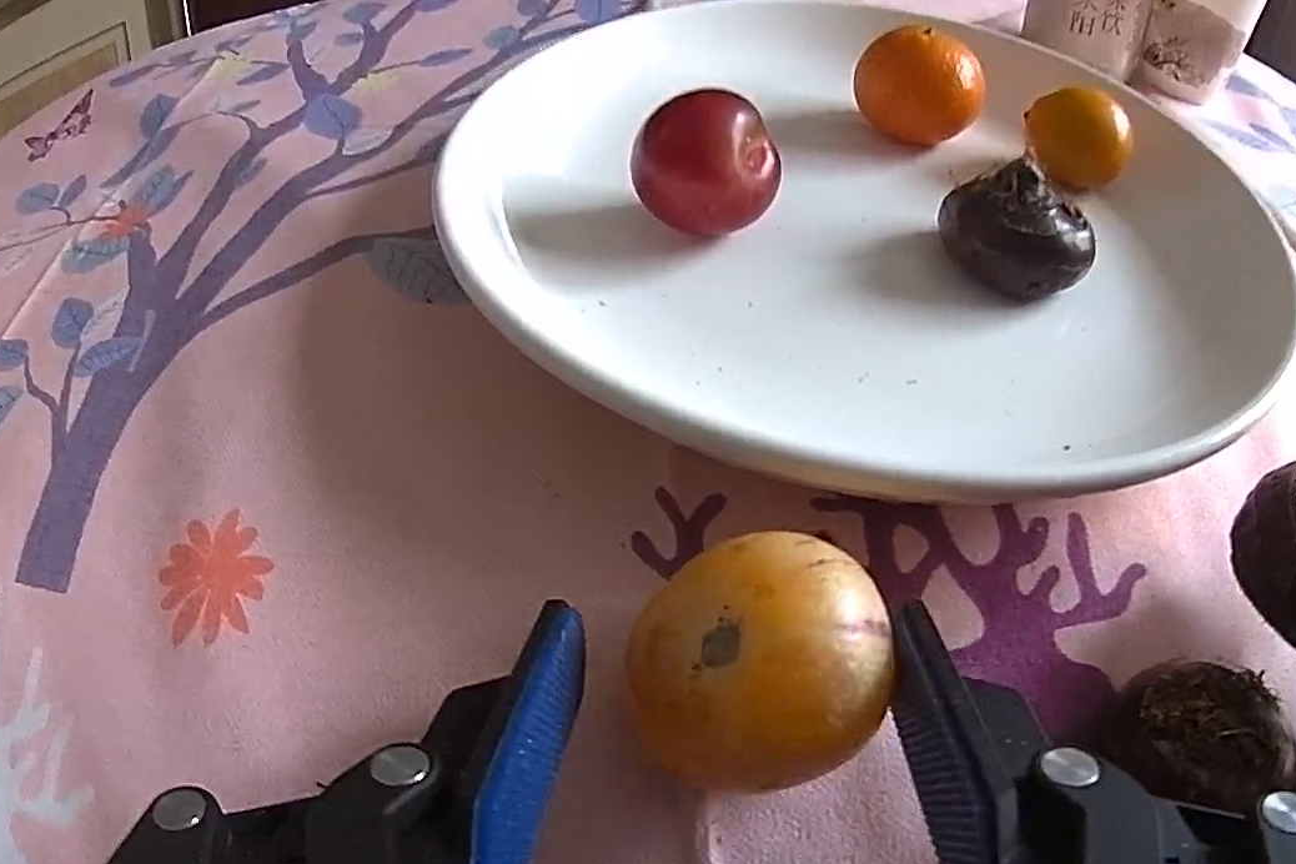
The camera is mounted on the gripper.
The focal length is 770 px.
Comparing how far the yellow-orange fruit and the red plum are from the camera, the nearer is the yellow-orange fruit.
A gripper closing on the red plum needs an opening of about 39 mm.
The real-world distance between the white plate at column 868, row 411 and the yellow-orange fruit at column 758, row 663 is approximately 81 mm.
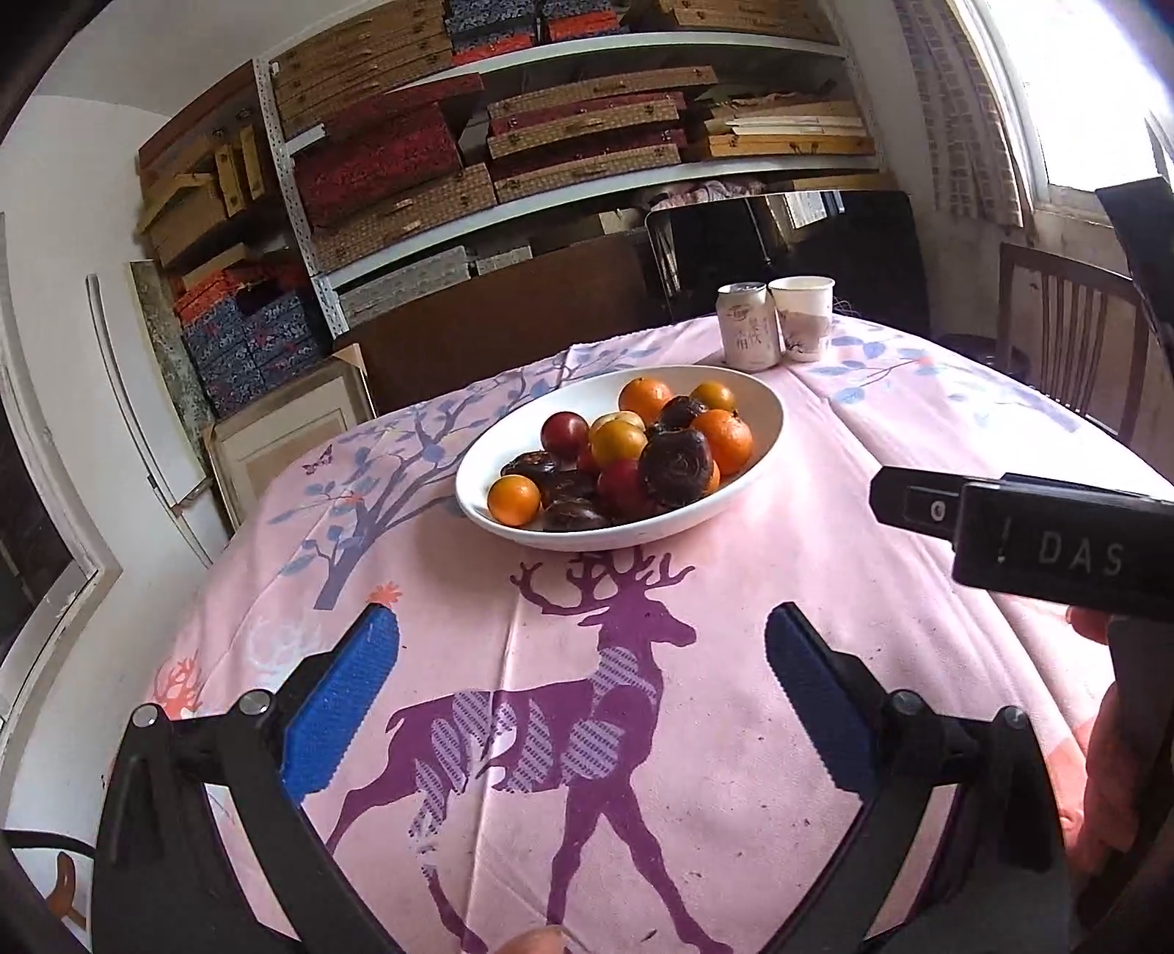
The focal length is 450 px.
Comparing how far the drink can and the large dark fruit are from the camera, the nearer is the large dark fruit.
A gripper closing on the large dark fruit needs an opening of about 41 mm.
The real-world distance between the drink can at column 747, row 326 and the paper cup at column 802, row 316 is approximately 61 mm.
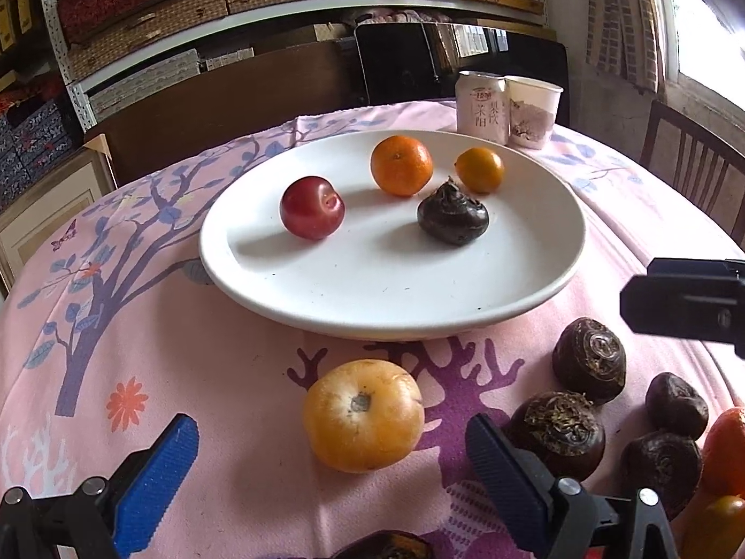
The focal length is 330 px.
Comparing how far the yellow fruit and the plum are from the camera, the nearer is the yellow fruit.
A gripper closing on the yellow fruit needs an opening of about 40 mm.
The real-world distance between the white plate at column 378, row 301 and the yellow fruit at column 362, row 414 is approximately 77 mm.
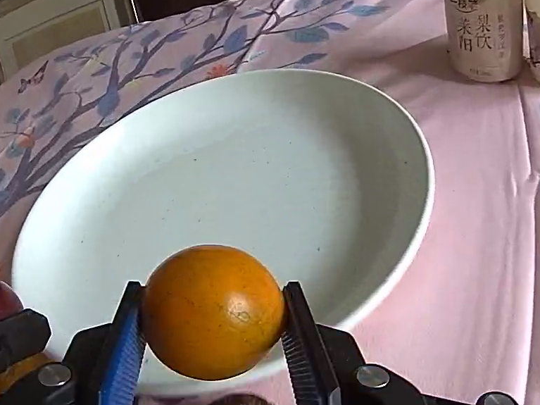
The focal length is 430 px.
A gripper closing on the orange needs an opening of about 36 mm.
